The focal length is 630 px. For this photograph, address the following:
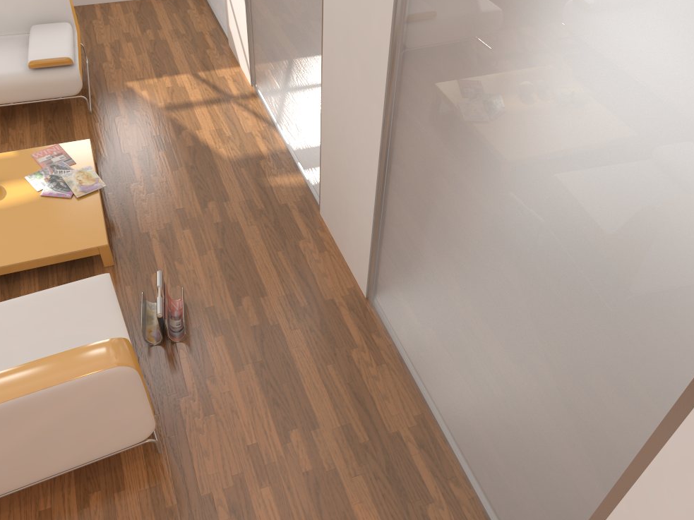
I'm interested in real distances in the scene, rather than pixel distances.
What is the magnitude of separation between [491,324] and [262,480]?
1.13 metres

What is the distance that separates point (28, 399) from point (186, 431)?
779 mm

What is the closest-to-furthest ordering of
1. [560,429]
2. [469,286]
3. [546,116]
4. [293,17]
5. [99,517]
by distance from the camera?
1. [546,116]
2. [560,429]
3. [469,286]
4. [99,517]
5. [293,17]

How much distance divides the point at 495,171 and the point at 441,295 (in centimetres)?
68

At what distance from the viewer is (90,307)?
261 cm

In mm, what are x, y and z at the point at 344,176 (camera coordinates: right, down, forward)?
(-14, -409, 3077)

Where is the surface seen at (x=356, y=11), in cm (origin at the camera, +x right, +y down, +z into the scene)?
(4, -98, 247)

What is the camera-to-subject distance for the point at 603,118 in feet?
4.46

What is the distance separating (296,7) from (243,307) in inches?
61.8

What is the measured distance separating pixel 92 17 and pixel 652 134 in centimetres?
531

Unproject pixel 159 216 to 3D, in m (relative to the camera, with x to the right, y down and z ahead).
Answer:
(-1.07, -0.25, 3.58)

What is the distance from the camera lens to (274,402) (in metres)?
2.73

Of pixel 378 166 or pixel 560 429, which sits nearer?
pixel 560 429

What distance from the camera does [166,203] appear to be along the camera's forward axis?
12.0 feet

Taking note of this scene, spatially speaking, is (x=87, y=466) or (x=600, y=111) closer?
(x=600, y=111)

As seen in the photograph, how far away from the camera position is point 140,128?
13.8 feet

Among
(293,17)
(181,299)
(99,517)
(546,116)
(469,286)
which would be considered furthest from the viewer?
(293,17)

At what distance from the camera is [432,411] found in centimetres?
270

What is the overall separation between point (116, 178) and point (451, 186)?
2.46m

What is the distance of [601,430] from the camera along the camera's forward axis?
1.62 meters

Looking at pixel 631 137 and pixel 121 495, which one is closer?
pixel 631 137

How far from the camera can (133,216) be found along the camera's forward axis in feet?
11.7

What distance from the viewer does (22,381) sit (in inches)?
78.0
